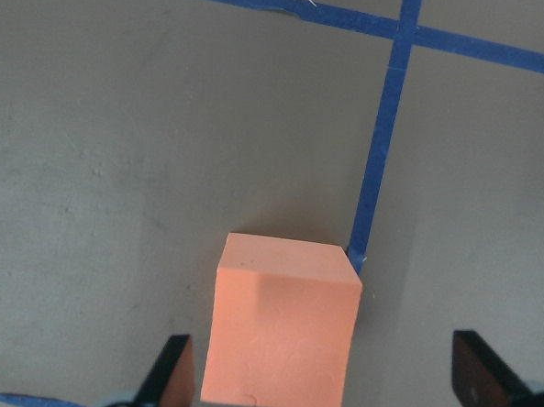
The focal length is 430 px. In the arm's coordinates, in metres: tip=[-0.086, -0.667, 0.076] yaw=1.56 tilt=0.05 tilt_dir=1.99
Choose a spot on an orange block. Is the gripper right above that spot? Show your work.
Orange block: pixel (282, 321)
Going straight down, the gripper lands at: (315, 326)
Gap right in the picture ≈ -0.014 m
Gap up in the picture ≈ 0.002 m
Picture right, in the arm's axes = (cos(yaw), sin(yaw)) = (cos(1.56), sin(1.56)) = (0.011, 1.000)
Picture up, in the arm's axes = (-sin(yaw), cos(yaw)) = (-1.000, 0.011)
Move = gap right * picture right + gap up * picture up = -0.014 * (0.011, 1.000) + 0.002 * (-1.000, 0.011) = (-0.002, -0.014) m
Target = tip + move = (-0.086, -0.667) + (-0.002, -0.014) = (-0.088, -0.681) m
Length of the move = sqrt((-0.002)^2 + (-0.014)^2) = 0.014 m
Lined up (within 0.02 m)? 0.014 < 0.02, so yes
